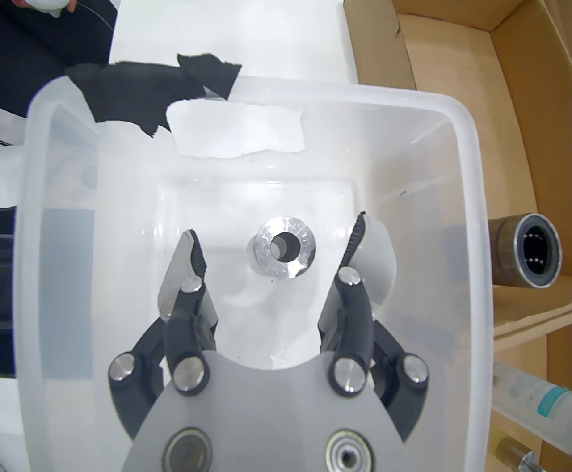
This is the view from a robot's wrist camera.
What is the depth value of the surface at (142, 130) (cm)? Around 10.6 cm.
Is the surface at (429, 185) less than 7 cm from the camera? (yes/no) no
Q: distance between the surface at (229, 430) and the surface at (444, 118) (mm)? It comes to 146 mm.
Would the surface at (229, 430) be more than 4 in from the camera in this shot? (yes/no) no
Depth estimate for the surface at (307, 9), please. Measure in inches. It's about 8.2 in away.
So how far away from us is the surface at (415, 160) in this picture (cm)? Maybe 12.2 cm.
